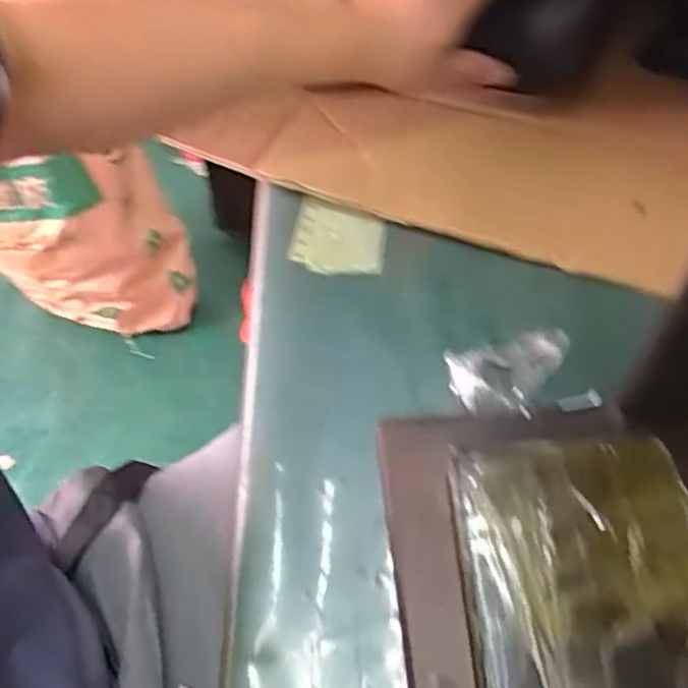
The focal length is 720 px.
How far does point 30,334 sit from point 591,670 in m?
1.271

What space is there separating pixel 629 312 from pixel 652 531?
0.525 feet

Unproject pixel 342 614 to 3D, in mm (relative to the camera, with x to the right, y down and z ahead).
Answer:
(-1, 138, 365)

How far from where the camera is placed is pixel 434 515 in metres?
0.425

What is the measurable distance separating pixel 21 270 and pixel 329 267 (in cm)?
90.6

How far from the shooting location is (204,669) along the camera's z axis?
0.455 meters

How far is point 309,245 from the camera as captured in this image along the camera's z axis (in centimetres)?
51.7

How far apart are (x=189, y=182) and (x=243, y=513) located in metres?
1.287

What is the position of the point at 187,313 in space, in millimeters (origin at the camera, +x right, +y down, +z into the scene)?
(-309, -59, 1415)

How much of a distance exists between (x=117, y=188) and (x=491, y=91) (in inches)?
29.44

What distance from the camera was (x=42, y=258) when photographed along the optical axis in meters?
1.197

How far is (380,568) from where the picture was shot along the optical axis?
0.380 m

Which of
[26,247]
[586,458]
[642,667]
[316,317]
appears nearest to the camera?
[642,667]

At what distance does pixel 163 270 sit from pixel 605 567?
1.074m

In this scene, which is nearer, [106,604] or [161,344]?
[106,604]

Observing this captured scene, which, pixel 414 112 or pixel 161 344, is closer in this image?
pixel 414 112

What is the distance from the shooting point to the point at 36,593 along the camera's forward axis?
363mm

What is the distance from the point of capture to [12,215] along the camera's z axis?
3.611 feet

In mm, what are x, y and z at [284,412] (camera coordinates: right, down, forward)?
(-36, 41, 429)

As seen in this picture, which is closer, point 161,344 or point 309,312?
point 309,312

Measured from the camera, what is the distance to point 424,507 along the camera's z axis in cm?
42.5

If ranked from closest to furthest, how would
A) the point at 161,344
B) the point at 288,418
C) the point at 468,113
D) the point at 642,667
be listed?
the point at 642,667 → the point at 288,418 → the point at 468,113 → the point at 161,344

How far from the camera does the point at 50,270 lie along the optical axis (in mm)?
1216
